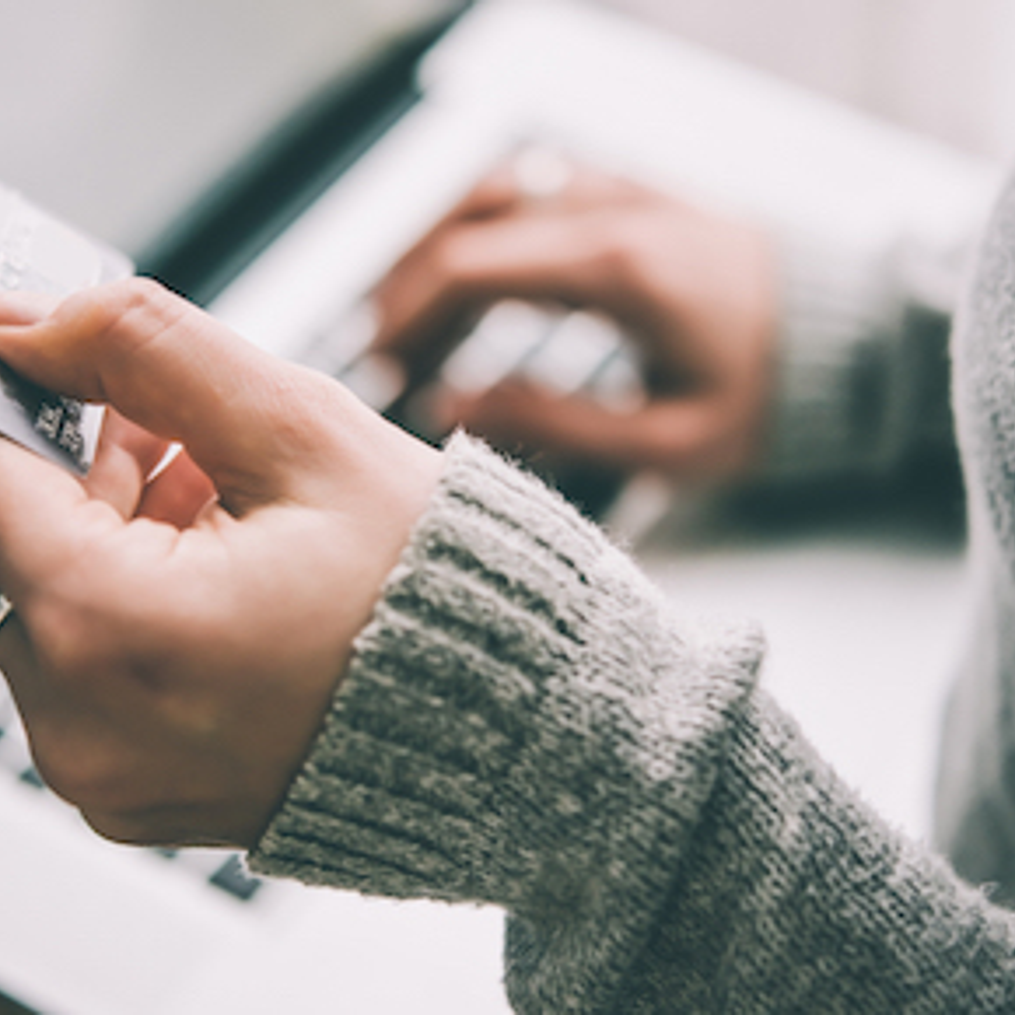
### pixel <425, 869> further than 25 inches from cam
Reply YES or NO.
NO

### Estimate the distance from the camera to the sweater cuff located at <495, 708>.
13.2 inches

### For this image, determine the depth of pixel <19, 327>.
14.1 inches

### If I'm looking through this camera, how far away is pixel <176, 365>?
13.3 inches

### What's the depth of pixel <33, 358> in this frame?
13.9 inches

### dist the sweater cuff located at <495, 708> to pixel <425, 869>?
1.9 inches

